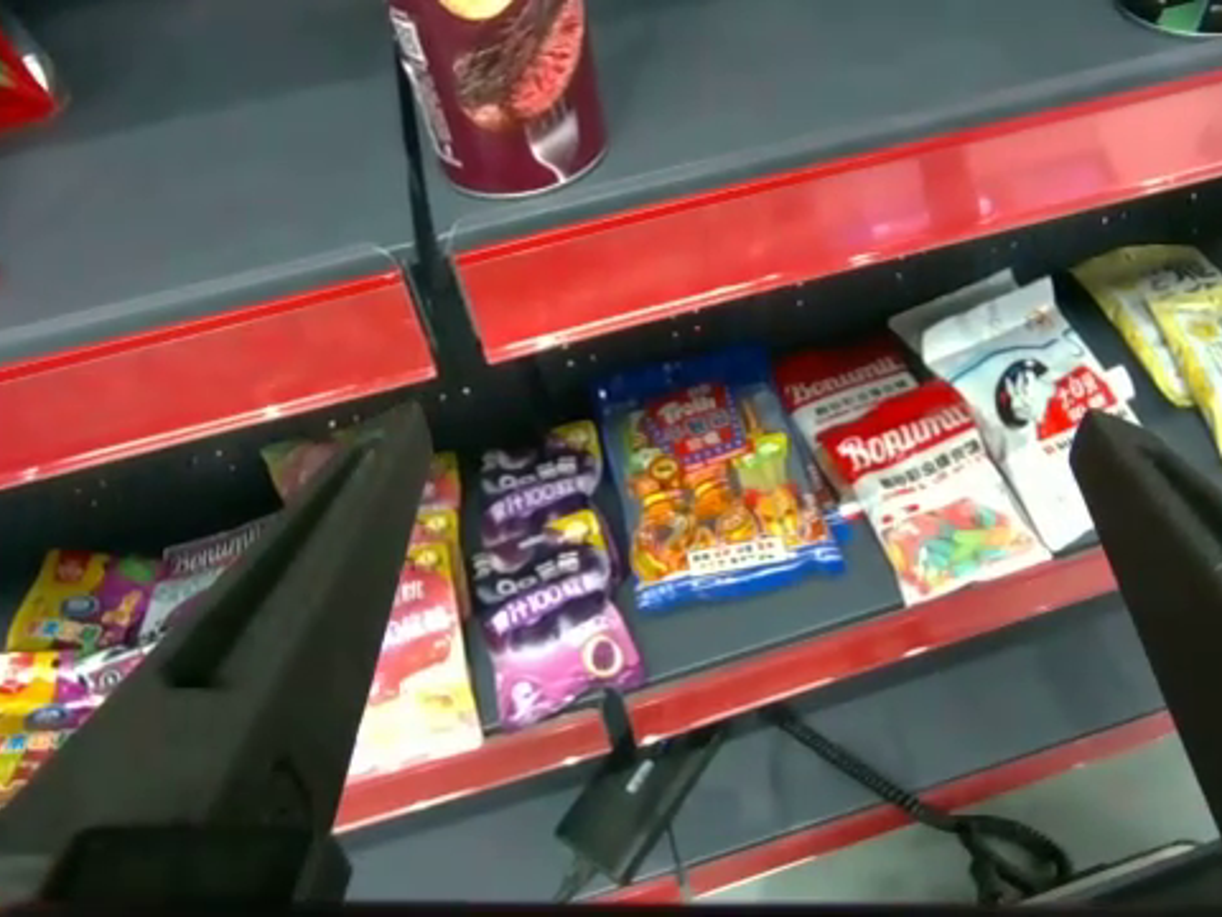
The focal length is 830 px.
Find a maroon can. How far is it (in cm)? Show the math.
Position in the image: (495, 52)
Opposite edges: (418, 104), (591, 76)
Size in the image = √((591 − 418)² + (104 − 76)²) = 175 px
Physical size ≈ 5.9 cm
Distance = focal length × physical size ÷ size in the image = 830 × 5.9 ÷ 175 = 28.0 cm
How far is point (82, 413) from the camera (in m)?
0.29
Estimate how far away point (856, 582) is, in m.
0.65
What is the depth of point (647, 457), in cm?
69.5
